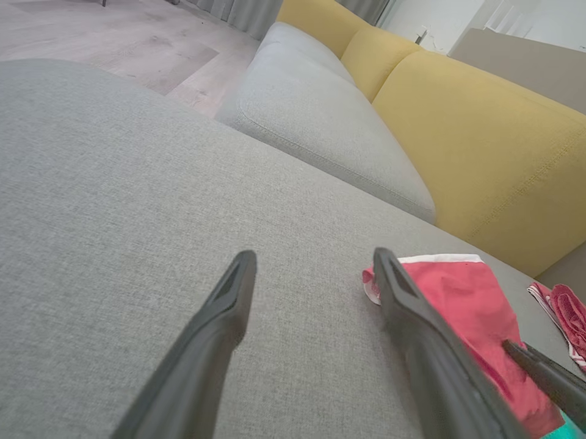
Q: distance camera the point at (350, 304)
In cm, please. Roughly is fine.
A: 24cm
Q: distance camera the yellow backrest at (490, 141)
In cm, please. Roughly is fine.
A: 72cm
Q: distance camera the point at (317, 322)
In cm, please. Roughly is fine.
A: 22cm
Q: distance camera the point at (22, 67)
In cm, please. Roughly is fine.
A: 32cm
